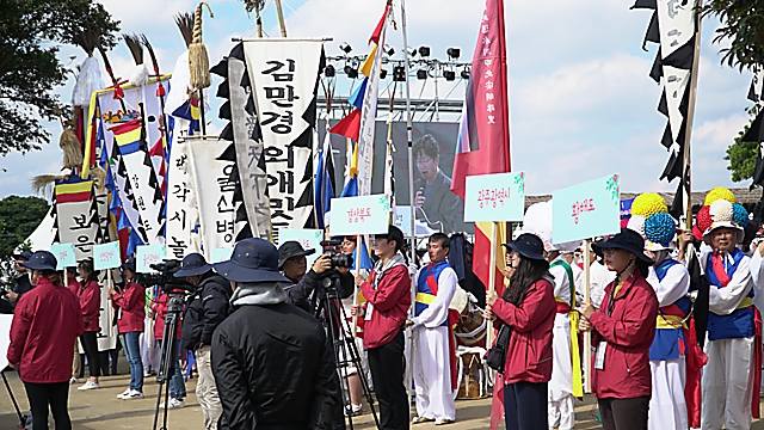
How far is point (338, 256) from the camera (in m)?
6.109
